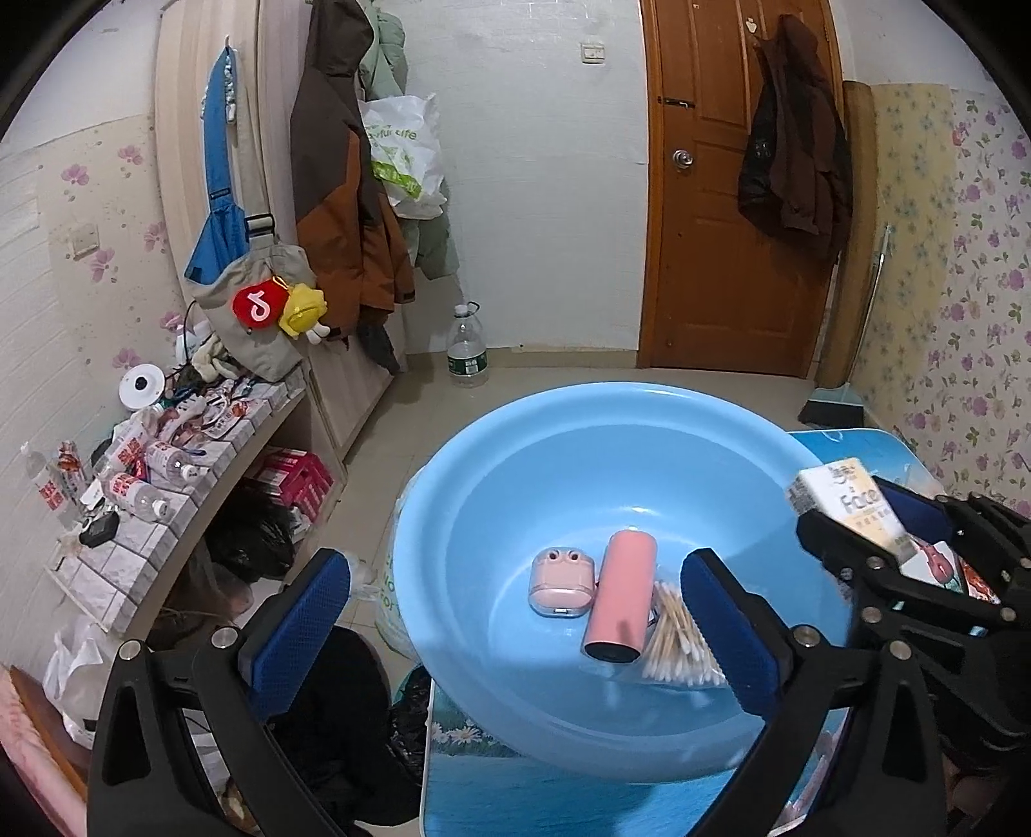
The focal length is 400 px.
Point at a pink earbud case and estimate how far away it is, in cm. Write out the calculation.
Pixel: (560, 579)
Opposite edges: (529, 582), (595, 582)
Size in the image = 595 - 529 = 66 px
Actual size ≈ 4.1 cm
Distance = focal length * actual size / size in the image = 400 * 4.1 / 66 = 24.8 cm
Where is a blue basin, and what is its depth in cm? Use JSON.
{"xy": [580, 412], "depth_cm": 28.2}
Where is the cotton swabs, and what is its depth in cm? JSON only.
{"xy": [676, 634], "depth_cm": 18.9}
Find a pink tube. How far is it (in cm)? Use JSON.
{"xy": [618, 602], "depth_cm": 21.4}
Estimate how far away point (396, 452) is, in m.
1.288
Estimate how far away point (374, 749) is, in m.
0.434
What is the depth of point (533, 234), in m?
1.358
